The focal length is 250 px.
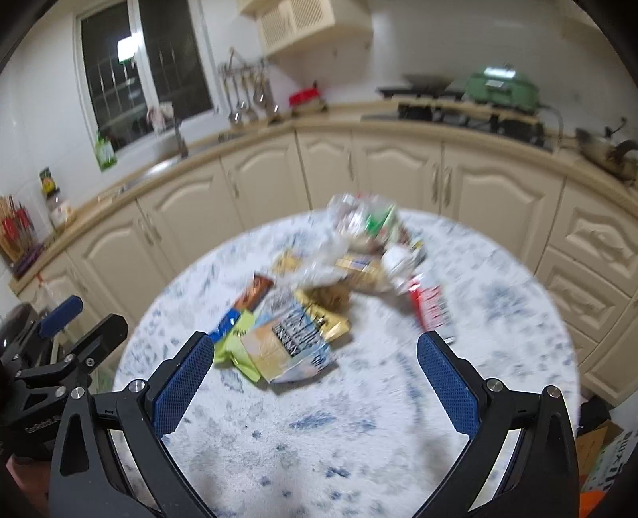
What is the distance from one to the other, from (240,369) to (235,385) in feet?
0.064

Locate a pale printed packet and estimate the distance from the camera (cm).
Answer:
[287, 343], 20.6 cm

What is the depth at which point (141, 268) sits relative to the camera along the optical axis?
0.981 m

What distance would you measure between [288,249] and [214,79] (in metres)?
1.742

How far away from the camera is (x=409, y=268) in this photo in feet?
0.796

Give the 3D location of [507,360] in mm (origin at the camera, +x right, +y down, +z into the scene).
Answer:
(188, 95, 170)

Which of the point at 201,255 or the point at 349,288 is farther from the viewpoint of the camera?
the point at 201,255

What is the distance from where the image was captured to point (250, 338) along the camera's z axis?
215mm

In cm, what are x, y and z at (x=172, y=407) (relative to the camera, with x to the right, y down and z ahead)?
(-5.0, 5.2, 6.6)

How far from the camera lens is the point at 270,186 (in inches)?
49.30

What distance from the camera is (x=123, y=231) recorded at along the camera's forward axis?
86.1 cm

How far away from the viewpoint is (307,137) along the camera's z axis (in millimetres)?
1133

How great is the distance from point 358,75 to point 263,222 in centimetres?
116.6

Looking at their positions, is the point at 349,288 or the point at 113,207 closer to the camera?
the point at 349,288

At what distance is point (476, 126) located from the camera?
1.948 ft

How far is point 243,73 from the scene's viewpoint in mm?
1357

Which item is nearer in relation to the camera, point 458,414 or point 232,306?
point 458,414

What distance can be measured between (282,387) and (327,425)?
0.058 m
